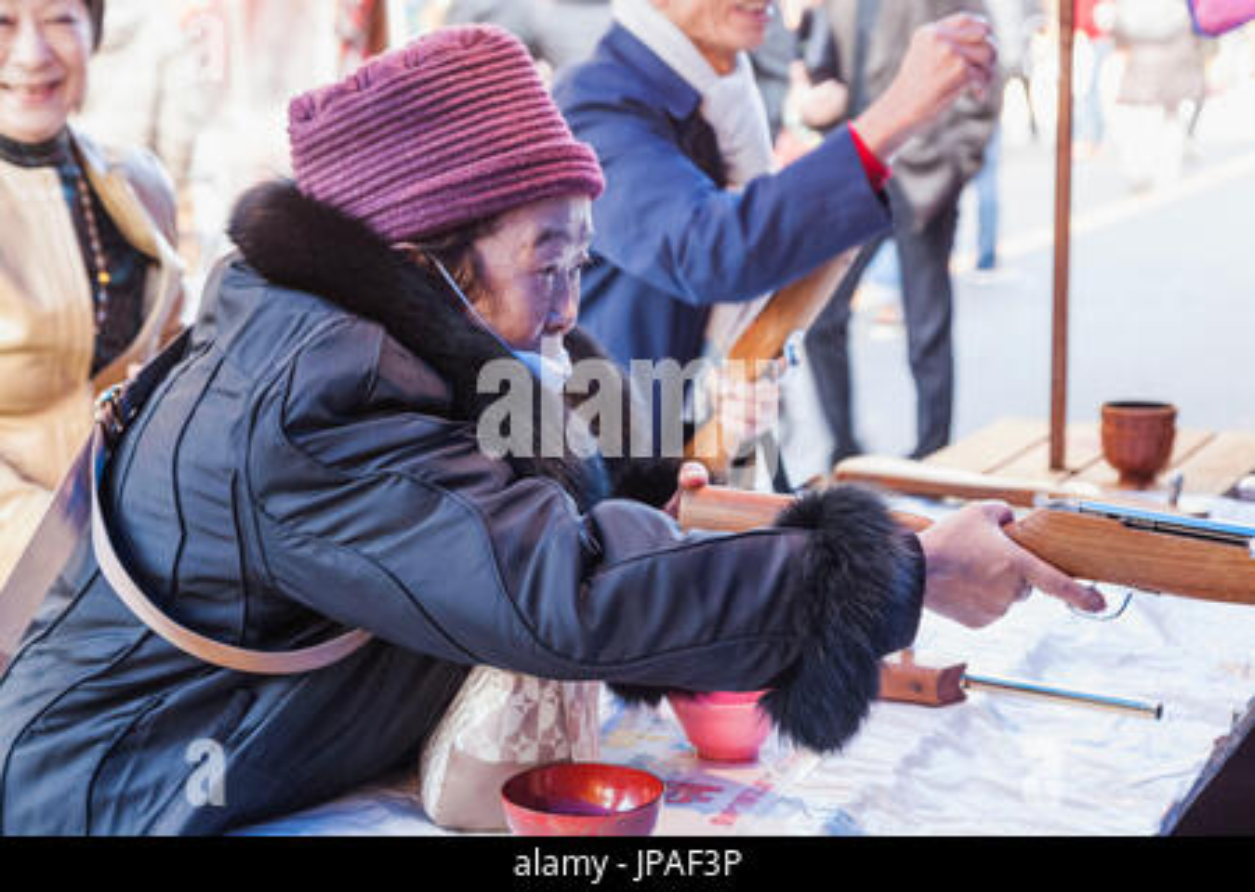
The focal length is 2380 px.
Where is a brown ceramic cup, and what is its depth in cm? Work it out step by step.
Position in the image: (1139, 439)
Opposite edges: (1136, 486), (1142, 402)
Apparent size = sqrt((1142 - 1136)^2 + (486 - 402)^2) = 84 px
True size ≈ 10.4 cm
Depth = focal length * true size / apparent size = 2380 * 10.4 / 84 = 294.7 cm
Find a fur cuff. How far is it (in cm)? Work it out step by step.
Position in the image: (846, 614)
Opposite edges: (818, 748), (868, 491)
Apparent size = sqrt((868 - 818)^2 + (748 - 491)^2) = 262 px
True size ≈ 19.2 cm
Depth = focal length * true size / apparent size = 2380 * 19.2 / 262 = 174.4 cm
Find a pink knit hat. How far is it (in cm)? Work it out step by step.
Position in the image: (439, 137)
Opposite edges: (291, 143), (587, 146)
Apparent size = sqrt((587 - 291)^2 + (146 - 143)^2) = 296 px
True size ≈ 23.4 cm
Depth = focal length * true size / apparent size = 2380 * 23.4 / 296 = 188.1 cm
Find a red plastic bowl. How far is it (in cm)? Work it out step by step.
Position in the image: (581, 801)
Opposite edges: (503, 801), (662, 798)
Apparent size = sqrt((662 - 503)^2 + (801 - 798)^2) = 159 px
True size ≈ 12.3 cm
Depth = focal length * true size / apparent size = 2380 * 12.3 / 159 = 184.1 cm
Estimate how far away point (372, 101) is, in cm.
187.4
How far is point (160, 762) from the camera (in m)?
1.878
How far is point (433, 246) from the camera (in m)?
1.920
